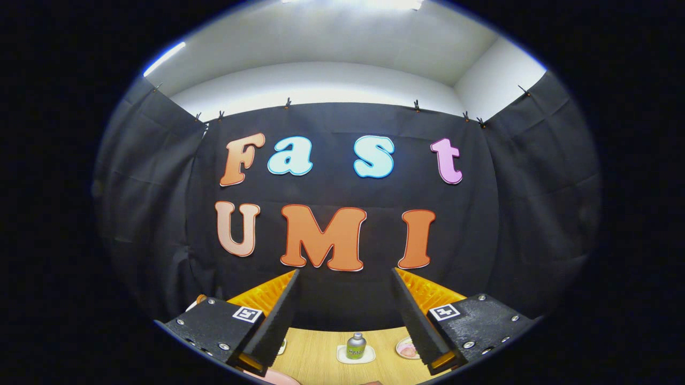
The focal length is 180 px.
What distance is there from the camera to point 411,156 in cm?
74.2

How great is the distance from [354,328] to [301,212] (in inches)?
26.74

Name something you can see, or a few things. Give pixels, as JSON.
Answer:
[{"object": "light wooden table", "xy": [321, 358]}]

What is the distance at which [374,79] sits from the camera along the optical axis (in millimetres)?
1937

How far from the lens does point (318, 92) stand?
1.785m

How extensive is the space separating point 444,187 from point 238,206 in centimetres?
96.8

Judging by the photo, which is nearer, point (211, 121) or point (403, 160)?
point (403, 160)

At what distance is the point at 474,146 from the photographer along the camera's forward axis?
77.9 centimetres

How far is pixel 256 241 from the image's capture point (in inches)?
27.20

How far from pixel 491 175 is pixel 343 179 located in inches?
32.28

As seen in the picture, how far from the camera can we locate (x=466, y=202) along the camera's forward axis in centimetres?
69.8

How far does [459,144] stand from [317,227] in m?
0.891

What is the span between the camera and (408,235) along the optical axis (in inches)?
26.39

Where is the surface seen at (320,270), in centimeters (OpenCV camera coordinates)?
(-10.8, 33.3, 66.0)

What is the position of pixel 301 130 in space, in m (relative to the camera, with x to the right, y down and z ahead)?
(-0.229, -0.397, 0.798)

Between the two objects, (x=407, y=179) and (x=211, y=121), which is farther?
(x=211, y=121)

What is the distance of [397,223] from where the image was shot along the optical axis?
0.680 meters

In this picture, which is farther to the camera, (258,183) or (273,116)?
(273,116)
